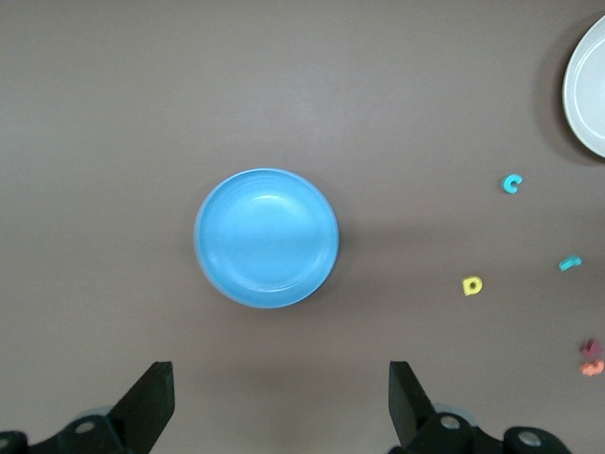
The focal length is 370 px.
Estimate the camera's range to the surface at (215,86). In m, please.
It's 0.498 metres away.
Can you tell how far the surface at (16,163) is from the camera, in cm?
Close to 52.5 centimetres.
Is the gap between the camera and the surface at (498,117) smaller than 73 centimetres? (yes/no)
yes
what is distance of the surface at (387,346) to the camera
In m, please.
About 0.557 metres.
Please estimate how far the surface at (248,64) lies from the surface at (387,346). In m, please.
They're about 0.453 metres apart.
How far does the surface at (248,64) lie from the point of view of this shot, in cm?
Depth: 49.2 centimetres.
